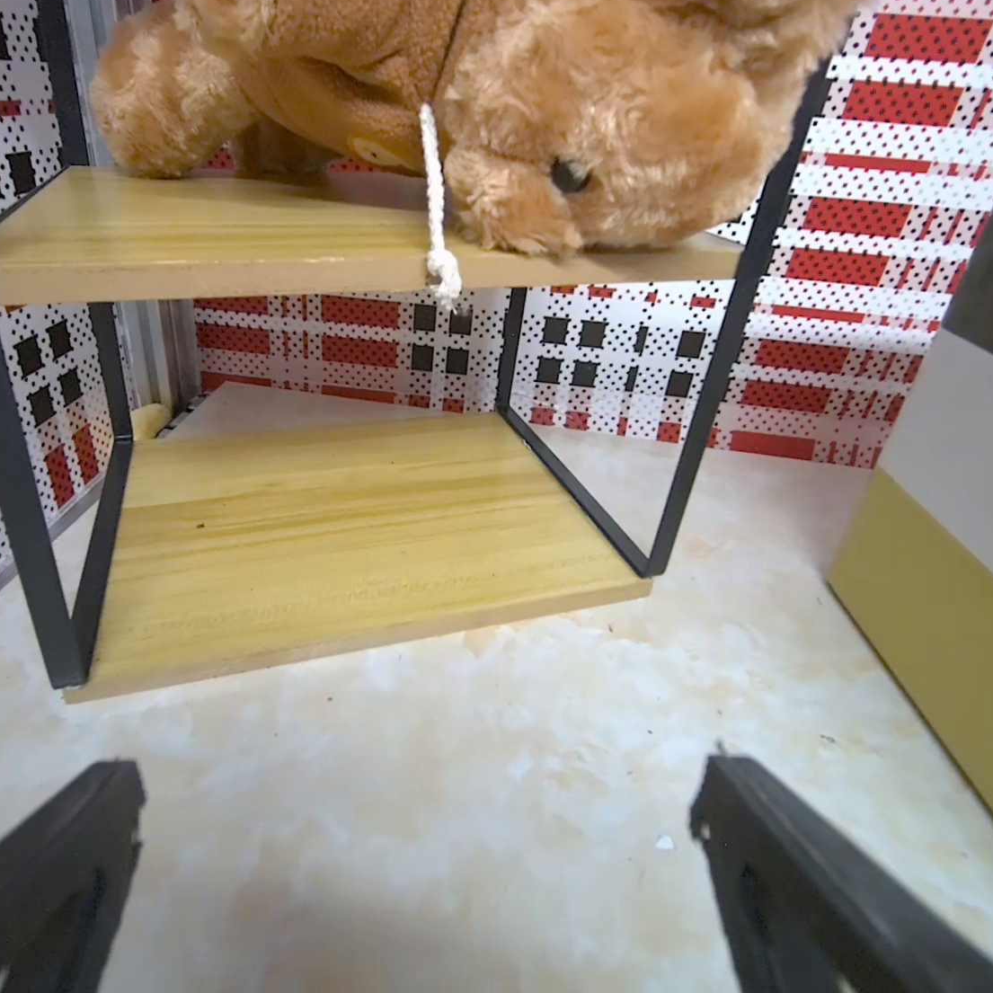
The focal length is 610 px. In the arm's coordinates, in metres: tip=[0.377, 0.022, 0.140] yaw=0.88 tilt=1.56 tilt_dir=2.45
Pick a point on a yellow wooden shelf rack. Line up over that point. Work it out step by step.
Yellow wooden shelf rack: pixel (349, 522)
Spot straight below the gripper: below the image
Offset right in the image ≈ -0.033 m
Offset up in the image ≈ 0.236 m
Image right, in the arm's axes = (cos(yaw), sin(yaw)) = (cos(0.88), sin(0.88)) = (0.637, 0.771)
Image up, in the arm's axes = (-sin(yaw), cos(yaw)) = (-0.771, 0.637)
Move = offset right × image right + offset up × image up = -0.033 × (0.637, 0.771) + 0.236 × (-0.771, 0.637) = (-0.203, 0.125) m
Target = tip + move = (0.377, 0.022) + (-0.203, 0.125) = (0.174, 0.147) m
Distance to move = √((-0.203)² + 0.125²) = 0.238 m
Lined up before the move (within 0.02 m)? 0.238 ≥ 0.02, so no
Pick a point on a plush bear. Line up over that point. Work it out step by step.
Plush bear: pixel (479, 55)
Spot straight below the gripper: below the image
Offset right in the image ≈ 0.015 m
Offset up in the image ≈ 0.165 m
Image right, in the arm's axes = (cos(yaw), sin(yaw)) = (cos(0.88), sin(0.88)) = (0.637, 0.771)
Image up, in the arm's axes = (-sin(yaw), cos(yaw)) = (-0.771, 0.637)
Move = offset right × image right + offset up × image up = 0.015 × (0.637, 0.771) + 0.165 × (-0.771, 0.637) = (-0.118, 0.117) m
Target = tip + move = (0.377, 0.022) + (-0.118, 0.117) = (0.259, 0.139) m
Distance to move = √((-0.118)² + 0.117²) = 0.166 m
Lined up before the move (within 0.02 m)? 0.166 ≥ 0.02, so no
